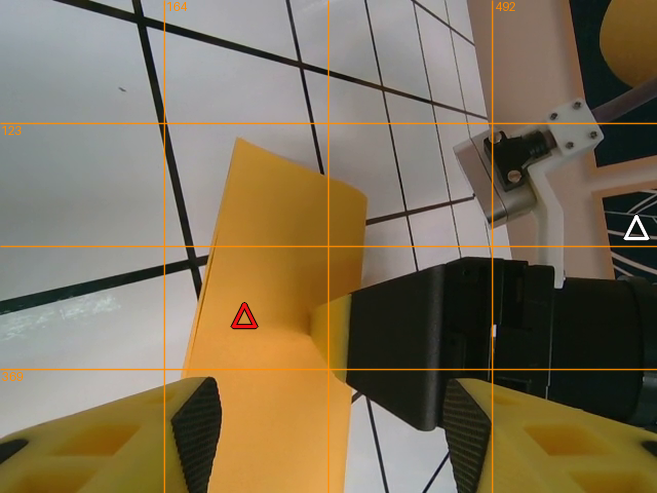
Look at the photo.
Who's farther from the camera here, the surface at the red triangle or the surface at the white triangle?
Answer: surface at the white triangle
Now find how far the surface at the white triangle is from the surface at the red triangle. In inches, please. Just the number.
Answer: 21.9
